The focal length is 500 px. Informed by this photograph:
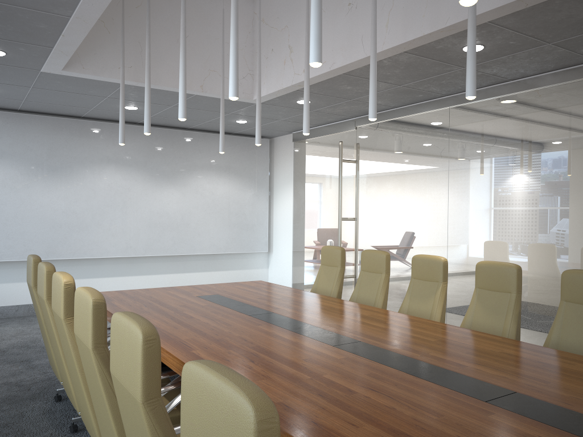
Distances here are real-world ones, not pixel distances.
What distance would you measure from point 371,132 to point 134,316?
7063 mm

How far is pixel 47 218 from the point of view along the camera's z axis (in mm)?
8681

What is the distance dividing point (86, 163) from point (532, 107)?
7196 mm

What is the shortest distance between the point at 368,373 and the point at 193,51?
17.8 ft

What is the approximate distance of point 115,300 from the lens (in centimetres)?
524

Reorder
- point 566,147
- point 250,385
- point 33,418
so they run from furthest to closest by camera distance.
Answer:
1. point 566,147
2. point 33,418
3. point 250,385

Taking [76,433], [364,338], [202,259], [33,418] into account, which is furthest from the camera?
[202,259]

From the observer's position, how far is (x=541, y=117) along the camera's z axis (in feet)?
19.7

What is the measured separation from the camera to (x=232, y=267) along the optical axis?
10.9 metres

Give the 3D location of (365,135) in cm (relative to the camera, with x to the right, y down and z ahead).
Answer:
(127, -141, 860)

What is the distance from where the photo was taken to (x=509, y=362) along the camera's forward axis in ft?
10.4

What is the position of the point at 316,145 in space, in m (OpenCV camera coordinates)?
(0.48, -1.41, 9.80)

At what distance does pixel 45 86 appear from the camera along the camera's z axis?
22.4ft

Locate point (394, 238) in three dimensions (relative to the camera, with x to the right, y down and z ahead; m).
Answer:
(1.64, 0.31, 8.02)

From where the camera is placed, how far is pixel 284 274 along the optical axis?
35.4ft

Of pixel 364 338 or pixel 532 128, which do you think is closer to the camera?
pixel 364 338

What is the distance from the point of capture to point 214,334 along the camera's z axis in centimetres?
381

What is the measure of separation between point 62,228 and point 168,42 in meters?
4.03

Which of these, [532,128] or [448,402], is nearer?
[448,402]

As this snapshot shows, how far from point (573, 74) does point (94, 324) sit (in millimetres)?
5641

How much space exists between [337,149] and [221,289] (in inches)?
164

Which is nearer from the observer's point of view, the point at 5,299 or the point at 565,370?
the point at 565,370

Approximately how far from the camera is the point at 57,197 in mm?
8760
